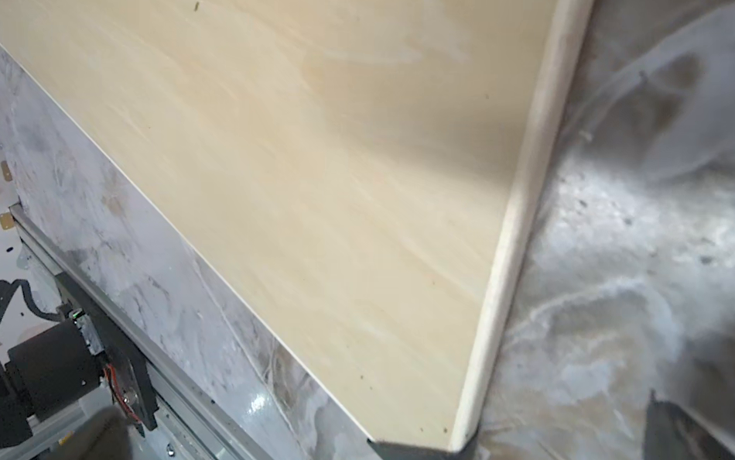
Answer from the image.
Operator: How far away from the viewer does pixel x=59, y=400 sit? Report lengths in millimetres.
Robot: Approximately 465 mm.
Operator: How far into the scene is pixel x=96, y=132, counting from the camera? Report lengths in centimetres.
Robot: Approximately 30.5 cm.
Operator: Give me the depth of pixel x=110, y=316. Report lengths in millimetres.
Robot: Approximately 457 mm.
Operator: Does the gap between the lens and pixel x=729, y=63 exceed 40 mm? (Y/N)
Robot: Y.
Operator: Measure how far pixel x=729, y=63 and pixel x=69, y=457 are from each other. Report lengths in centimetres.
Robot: Approximately 11.4 cm.
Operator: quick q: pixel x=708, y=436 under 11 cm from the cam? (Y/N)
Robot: Y.
